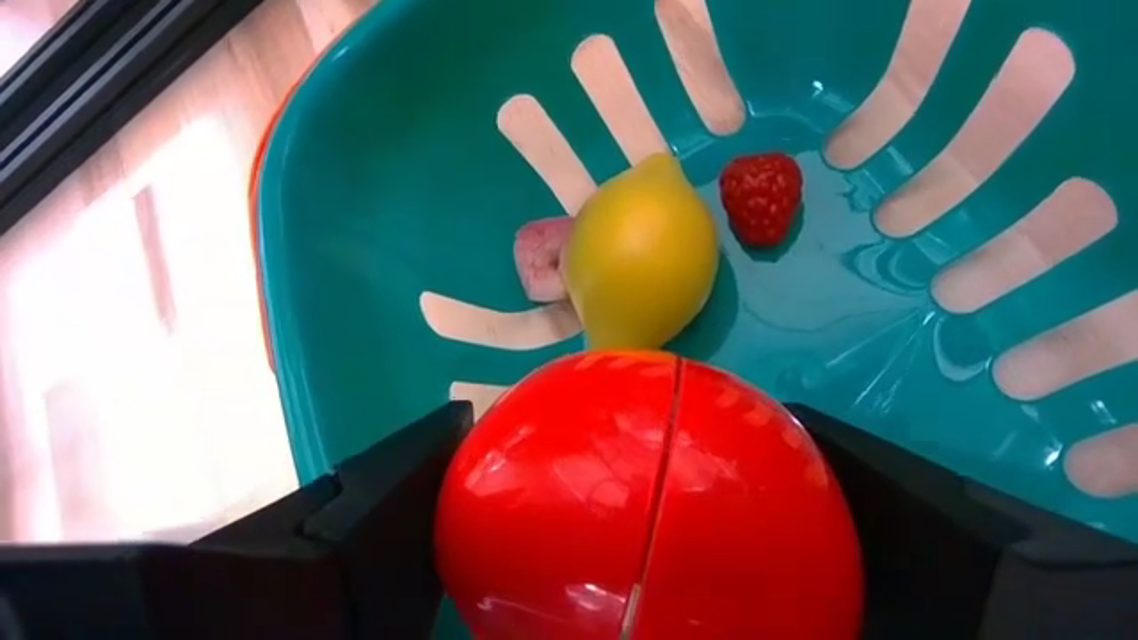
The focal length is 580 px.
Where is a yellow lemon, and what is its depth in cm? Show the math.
Position in the image: (644, 249)
Opposite edges: (570, 302), (712, 217)
Size in the image = sqrt((712 - 570)**2 + (302 - 217)**2) = 165 px
True size ~ 4.3 cm
Depth = focal length * true size / size in the image = 580 * 4.3 / 165 = 15.1 cm
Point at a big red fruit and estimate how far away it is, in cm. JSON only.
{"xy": [649, 507], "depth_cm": 6.9}
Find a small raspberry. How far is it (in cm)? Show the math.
Position in the image: (761, 192)
Opposite edges: (757, 154), (769, 248)
Size in the image = sqrt((769 - 757)**2 + (248 - 154)**2) = 95 px
True size ~ 2.6 cm
Depth = focal length * true size / size in the image = 580 * 2.6 / 95 = 15.9 cm
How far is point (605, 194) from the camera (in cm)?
14.8
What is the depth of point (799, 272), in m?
0.163
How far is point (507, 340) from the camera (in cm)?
17.2
